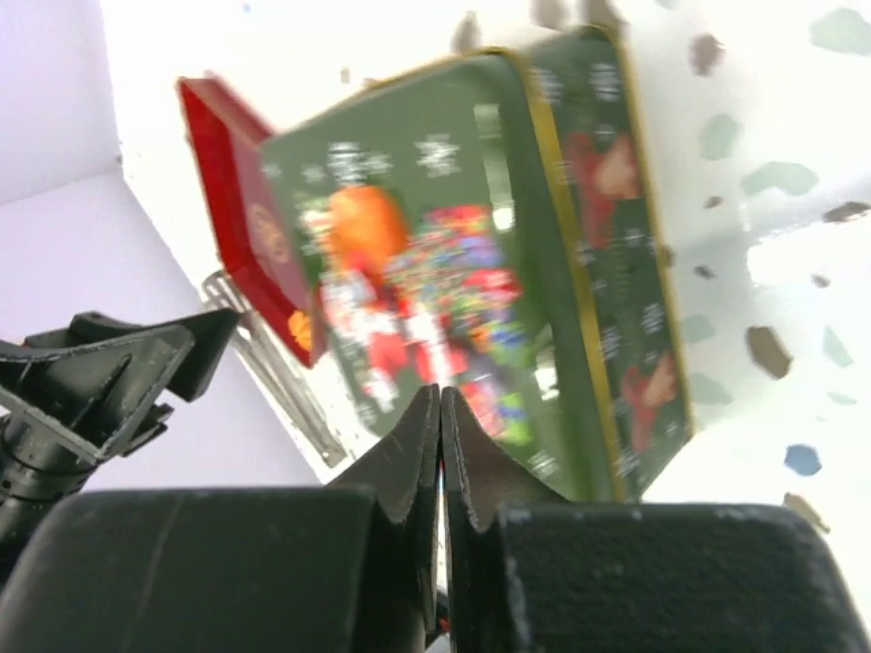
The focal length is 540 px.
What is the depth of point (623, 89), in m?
0.163
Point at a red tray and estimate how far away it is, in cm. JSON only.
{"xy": [232, 159], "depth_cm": 44.3}
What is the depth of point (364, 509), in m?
0.034
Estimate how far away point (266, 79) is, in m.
0.334
